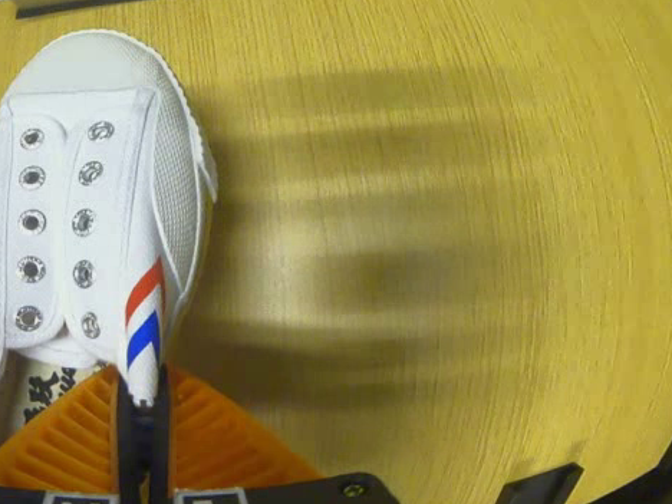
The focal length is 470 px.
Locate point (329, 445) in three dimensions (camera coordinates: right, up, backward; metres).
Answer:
(0.006, -0.123, -0.246)

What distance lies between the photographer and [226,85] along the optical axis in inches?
10.24

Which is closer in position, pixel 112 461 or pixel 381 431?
pixel 112 461

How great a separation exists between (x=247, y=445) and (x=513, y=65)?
0.893ft

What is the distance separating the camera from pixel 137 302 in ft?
0.396

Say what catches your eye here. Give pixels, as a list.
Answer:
- shoe (89, 210)

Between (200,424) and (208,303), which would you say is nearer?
(200,424)

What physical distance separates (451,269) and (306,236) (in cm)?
8.3

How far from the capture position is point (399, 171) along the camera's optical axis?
257 millimetres

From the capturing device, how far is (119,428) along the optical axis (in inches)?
3.92

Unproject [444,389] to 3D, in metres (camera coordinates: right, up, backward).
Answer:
(0.066, -0.086, -0.249)

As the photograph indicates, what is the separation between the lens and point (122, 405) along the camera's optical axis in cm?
10.9

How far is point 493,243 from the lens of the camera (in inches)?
10.00

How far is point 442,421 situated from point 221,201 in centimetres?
19.1

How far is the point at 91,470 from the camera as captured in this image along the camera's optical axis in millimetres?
83

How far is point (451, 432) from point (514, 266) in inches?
4.21

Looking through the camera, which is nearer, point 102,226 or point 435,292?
point 102,226

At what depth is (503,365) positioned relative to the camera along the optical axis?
0.819 feet
